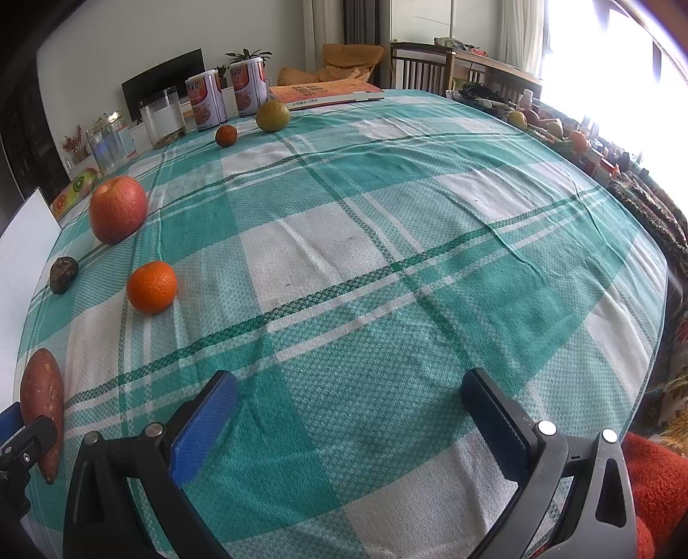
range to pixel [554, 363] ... 11 cm.
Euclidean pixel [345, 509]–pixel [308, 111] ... 50 cm.
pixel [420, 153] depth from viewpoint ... 24 cm.
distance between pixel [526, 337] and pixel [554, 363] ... 2 cm.
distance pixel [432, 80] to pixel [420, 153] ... 194 cm.
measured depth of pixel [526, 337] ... 12 cm.
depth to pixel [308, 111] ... 37 cm.
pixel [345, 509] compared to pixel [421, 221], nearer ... Pixel [345, 509].
